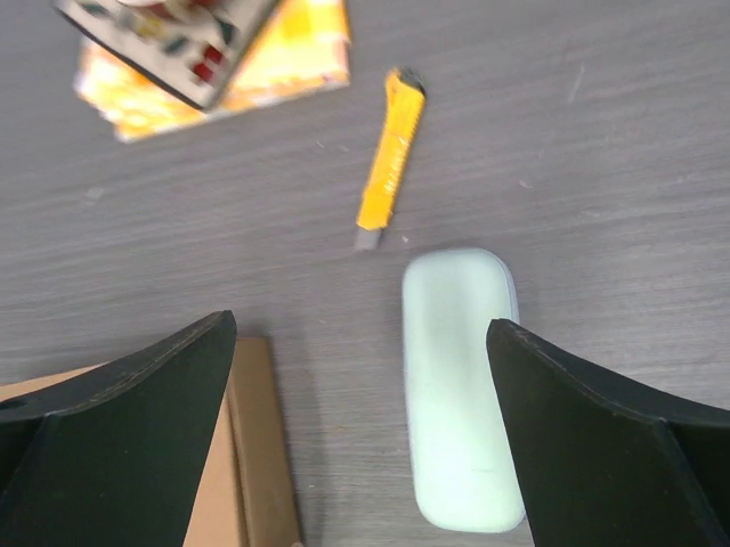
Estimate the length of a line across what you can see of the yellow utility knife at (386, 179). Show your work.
Physical size ~ 14.4 cm
Edge pixels: (373, 248), (409, 70)
Size in the image = sqrt((409 - 373)**2 + (248 - 70)**2) = 182 px
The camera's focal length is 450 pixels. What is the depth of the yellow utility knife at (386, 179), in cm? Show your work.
Depth = focal length * physical size / size in the image = 450 * 14.4 / 182 = 35.6 cm
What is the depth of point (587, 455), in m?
0.08
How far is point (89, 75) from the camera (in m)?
0.43
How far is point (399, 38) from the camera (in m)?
0.36
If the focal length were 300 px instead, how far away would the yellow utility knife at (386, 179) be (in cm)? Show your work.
Depth = focal length * physical size / size in the image = 300 * 14.4 / 182 = 23.7 cm
